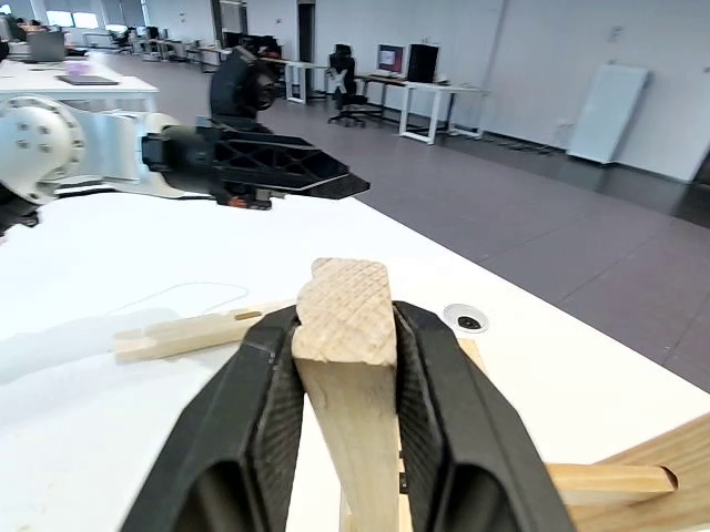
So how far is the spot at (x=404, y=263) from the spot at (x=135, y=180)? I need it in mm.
Somewhere around 378 millimeters.
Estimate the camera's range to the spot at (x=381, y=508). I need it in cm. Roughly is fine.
Roughly 12 centimeters from the viewpoint.
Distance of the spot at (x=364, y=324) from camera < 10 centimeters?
yes
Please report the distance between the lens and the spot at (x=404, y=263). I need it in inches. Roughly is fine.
It's about 21 inches away.
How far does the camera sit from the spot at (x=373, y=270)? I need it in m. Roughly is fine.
Roughly 0.10 meters from the viewpoint.
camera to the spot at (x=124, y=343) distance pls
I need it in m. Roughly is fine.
Around 0.33 meters.
